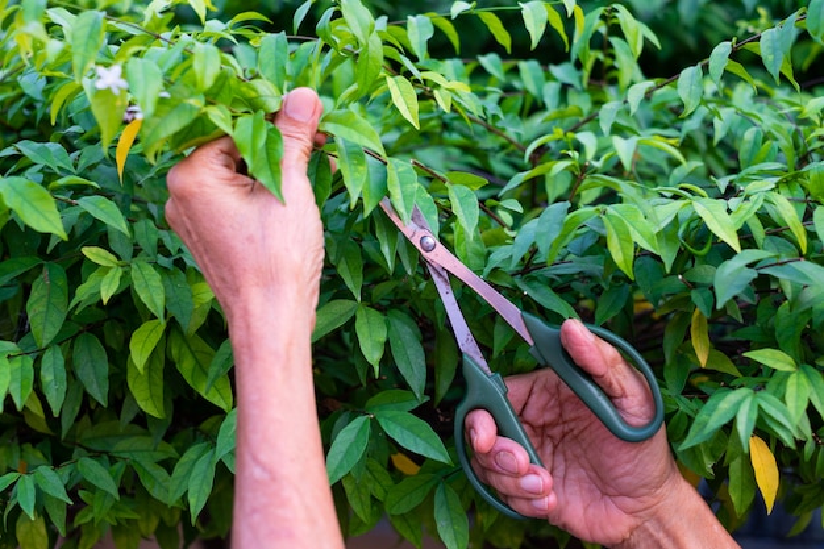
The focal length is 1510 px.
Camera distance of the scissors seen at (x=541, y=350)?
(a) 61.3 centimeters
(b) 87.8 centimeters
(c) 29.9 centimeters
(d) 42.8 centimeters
b
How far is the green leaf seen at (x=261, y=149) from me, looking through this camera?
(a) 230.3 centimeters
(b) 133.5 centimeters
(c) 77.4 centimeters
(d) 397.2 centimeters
c
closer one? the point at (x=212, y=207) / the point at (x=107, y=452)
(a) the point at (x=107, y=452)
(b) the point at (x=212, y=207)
b
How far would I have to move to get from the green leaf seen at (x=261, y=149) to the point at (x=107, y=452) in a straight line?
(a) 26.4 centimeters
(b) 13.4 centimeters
a
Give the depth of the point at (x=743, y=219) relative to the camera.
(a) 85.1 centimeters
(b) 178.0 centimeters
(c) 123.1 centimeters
a
